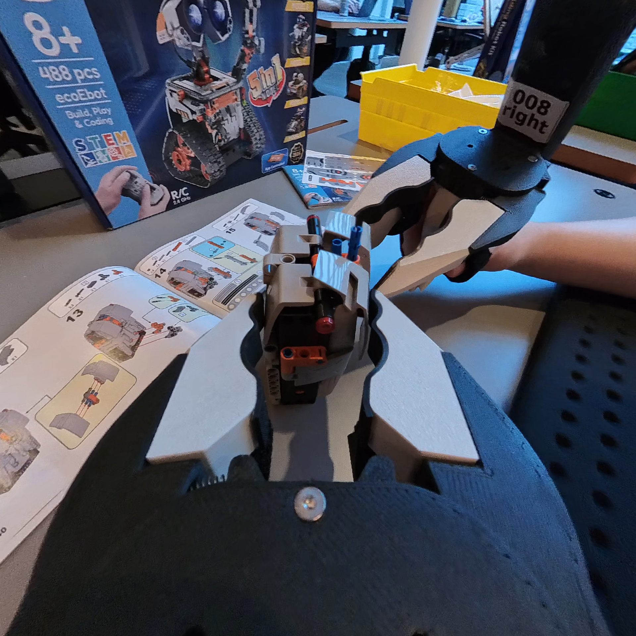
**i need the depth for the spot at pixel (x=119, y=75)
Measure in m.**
0.234

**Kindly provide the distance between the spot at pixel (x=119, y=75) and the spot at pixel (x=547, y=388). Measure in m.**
0.439

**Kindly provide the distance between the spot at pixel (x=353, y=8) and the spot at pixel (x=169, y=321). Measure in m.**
3.266

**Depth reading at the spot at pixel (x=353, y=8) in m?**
2.202

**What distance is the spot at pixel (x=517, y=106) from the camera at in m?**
0.172

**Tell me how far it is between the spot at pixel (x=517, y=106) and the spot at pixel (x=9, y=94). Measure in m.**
2.326

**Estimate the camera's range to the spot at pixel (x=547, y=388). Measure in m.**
0.201

